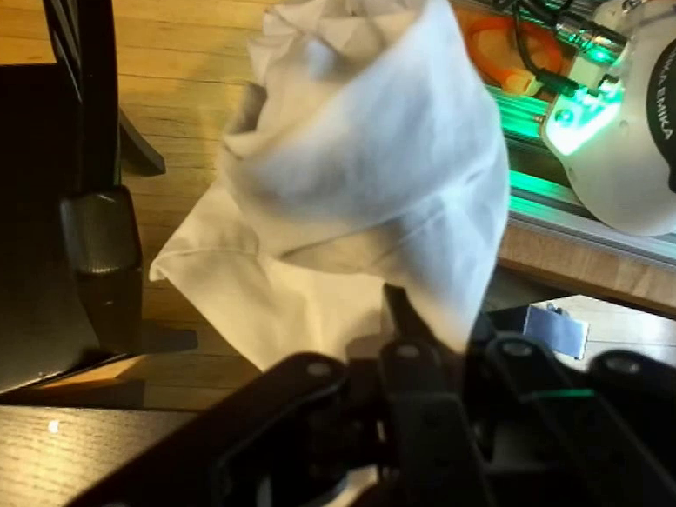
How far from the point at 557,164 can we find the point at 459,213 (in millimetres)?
476

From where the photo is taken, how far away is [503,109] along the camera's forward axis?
0.593 meters

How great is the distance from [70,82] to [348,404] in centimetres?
84.8

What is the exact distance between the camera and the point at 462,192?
0.155m

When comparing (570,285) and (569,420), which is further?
(570,285)

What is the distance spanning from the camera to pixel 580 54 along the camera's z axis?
1.854 ft

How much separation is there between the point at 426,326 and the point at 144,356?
4.034 feet

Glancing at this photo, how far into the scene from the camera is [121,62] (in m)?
1.374

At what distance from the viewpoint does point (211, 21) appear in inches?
55.34

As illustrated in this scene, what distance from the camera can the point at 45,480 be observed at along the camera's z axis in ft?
1.669

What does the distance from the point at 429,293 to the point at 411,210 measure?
0.020 m

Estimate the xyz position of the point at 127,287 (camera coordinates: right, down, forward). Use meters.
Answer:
(-0.097, 0.016, 0.291)

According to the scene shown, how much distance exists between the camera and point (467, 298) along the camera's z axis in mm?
150

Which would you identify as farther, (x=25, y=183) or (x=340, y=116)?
(x=25, y=183)

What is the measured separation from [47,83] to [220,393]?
2.325 feet

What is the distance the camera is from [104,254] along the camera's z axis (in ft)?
0.840

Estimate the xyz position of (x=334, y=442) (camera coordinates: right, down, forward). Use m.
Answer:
(-0.001, 0.036, 0.122)

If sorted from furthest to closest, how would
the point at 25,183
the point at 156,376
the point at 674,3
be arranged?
the point at 156,376 > the point at 25,183 > the point at 674,3

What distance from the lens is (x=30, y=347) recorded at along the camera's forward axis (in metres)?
0.788

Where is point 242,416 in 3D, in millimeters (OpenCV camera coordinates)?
(-16, 27, 107)

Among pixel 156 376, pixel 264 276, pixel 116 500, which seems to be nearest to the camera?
pixel 116 500

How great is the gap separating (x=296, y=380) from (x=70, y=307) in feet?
2.503

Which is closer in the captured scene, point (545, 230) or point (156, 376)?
point (545, 230)
